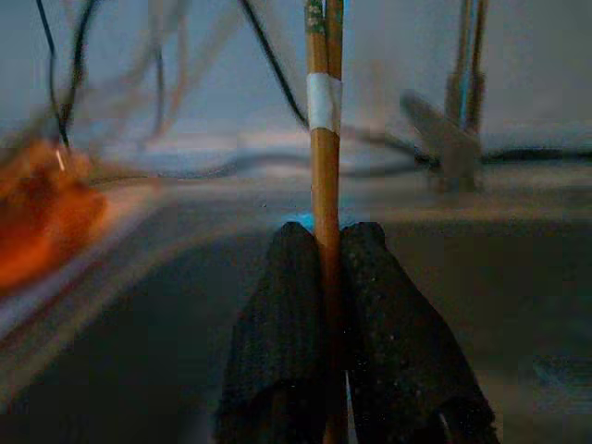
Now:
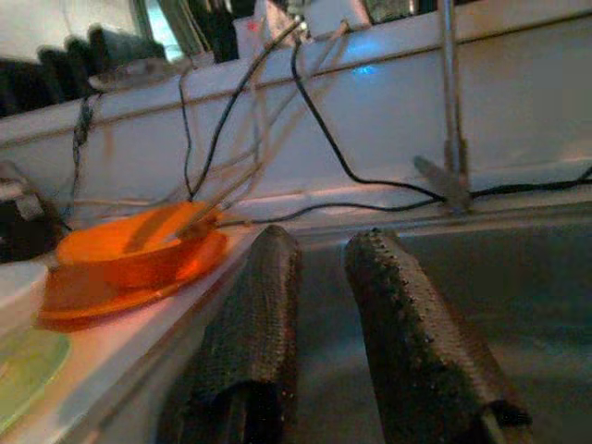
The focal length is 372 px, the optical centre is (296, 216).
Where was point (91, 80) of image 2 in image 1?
out of view
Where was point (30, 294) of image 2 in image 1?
out of view
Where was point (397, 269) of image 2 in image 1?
on the gripper
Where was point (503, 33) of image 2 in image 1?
out of view
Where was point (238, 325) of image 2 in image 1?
on the gripper
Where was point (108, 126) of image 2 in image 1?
out of view
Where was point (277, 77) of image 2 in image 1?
out of view
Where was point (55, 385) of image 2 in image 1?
out of view
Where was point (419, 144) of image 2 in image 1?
[410, 77]
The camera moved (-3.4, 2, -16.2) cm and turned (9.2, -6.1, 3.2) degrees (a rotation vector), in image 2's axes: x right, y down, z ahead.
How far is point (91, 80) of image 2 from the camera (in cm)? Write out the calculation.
Same point in image 1: out of view, so can't triangulate
Depth by eye ≈ 52.2 cm
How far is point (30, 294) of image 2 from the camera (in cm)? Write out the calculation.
Same point in image 1: out of view, so can't triangulate
Depth by eye ≈ 27.1 cm
